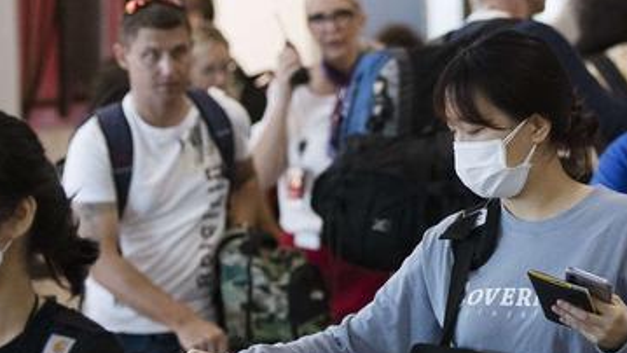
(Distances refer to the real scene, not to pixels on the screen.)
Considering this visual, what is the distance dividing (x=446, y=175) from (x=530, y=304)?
3.11 meters

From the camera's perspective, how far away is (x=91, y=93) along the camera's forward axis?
1023cm

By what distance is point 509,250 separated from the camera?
5369 mm

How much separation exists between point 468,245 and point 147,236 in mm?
2957

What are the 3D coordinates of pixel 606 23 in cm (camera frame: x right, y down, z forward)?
(108, -56, 1083)

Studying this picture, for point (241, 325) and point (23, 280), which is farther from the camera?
point (241, 325)

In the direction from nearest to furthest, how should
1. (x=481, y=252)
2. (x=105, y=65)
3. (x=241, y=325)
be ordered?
(x=481, y=252)
(x=241, y=325)
(x=105, y=65)

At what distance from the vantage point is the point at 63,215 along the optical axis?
634 cm

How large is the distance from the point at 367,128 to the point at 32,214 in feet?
8.67

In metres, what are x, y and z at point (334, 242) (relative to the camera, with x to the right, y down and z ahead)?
(0.06, 0.20, 8.83)

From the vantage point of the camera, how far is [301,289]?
27.2ft

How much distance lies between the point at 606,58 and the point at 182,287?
8.49 feet

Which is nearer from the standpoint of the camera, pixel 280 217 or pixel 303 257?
pixel 303 257

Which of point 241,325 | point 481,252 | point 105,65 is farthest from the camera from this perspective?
point 105,65

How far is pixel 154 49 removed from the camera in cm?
830

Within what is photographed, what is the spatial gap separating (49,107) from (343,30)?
5.09 feet

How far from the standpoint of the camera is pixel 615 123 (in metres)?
8.60

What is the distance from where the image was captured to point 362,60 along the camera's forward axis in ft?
29.6

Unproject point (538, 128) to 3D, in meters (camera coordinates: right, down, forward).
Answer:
(0.42, -0.09, 5.45)

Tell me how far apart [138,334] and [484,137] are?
3005mm

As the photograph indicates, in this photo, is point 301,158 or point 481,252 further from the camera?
point 301,158

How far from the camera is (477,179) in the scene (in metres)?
5.40

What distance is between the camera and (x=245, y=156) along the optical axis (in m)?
8.80
